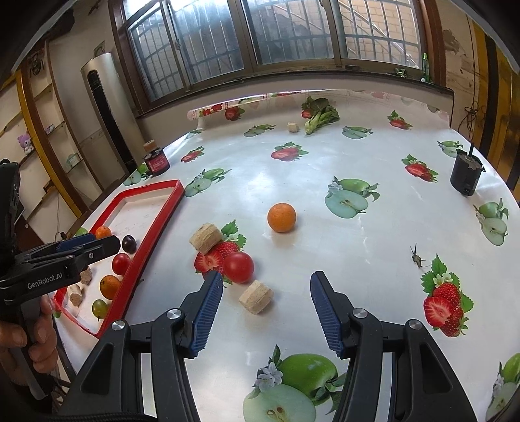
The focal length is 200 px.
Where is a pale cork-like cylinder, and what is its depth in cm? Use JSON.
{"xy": [257, 296], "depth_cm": 16.7}
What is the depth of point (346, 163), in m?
0.322
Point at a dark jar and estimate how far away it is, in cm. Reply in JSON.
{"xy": [156, 161], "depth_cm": 43.7}
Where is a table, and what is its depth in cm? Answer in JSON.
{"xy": [325, 181], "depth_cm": 29.6}
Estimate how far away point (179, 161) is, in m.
0.487
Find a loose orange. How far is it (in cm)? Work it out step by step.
Position in the image: (281, 217)
Opposite edges: (281, 202), (281, 233)
Size in pixels = 233 − 202 = 31 px
Actual size ≈ 3.6 cm
Distance = focal length × actual size ÷ size in pixels = 200 × 3.6 ÷ 31 = 23.2 cm
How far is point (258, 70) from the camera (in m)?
1.154
